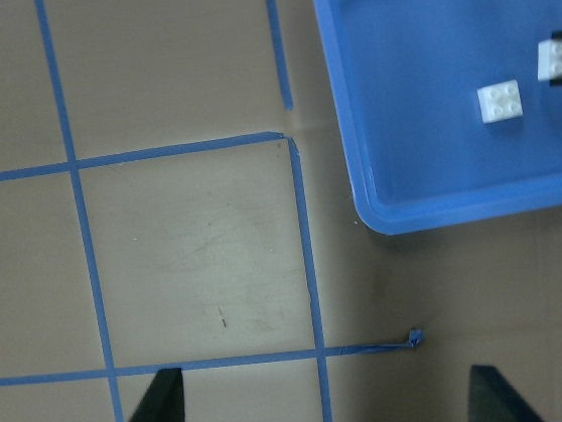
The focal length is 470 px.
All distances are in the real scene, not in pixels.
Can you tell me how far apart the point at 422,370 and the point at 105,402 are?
366 millimetres

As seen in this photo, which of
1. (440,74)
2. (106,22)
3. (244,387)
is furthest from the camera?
(244,387)

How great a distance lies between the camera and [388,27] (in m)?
0.462

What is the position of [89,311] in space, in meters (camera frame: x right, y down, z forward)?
(-0.219, 0.115, 0.541)

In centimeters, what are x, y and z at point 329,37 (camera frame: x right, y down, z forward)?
(4.6, -16.5, 43.9)

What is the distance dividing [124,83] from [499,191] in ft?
1.340

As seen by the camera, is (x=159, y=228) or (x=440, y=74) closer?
(x=440, y=74)

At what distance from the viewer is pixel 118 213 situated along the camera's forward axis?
1.710 ft

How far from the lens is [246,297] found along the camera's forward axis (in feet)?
1.703

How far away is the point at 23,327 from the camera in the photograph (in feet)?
1.810

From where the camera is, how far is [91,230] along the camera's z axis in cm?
52.7

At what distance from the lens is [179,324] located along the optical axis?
53.2cm

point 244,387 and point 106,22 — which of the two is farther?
point 244,387

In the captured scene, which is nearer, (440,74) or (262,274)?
(440,74)

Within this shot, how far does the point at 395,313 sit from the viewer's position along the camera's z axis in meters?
0.503

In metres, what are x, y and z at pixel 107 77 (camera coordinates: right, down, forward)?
(-0.186, -0.144, 0.502)

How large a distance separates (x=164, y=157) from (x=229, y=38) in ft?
0.470

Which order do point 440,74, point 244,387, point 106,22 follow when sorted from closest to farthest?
1. point 440,74
2. point 106,22
3. point 244,387

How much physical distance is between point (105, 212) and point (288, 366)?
26.7 centimetres

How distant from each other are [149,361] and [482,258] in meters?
0.387

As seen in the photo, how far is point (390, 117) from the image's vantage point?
474mm

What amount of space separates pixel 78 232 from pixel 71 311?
0.308ft

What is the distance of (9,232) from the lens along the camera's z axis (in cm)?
53.7
